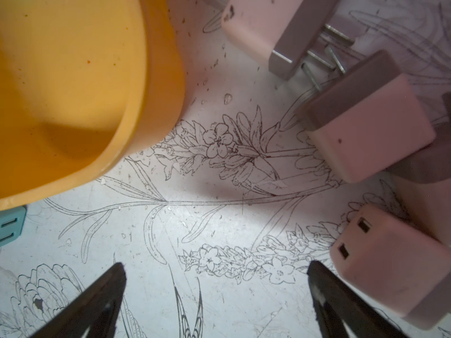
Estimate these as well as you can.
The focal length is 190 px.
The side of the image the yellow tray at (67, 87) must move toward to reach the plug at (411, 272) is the right.
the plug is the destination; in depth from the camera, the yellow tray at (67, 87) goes closer
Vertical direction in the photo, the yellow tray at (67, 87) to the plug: down.
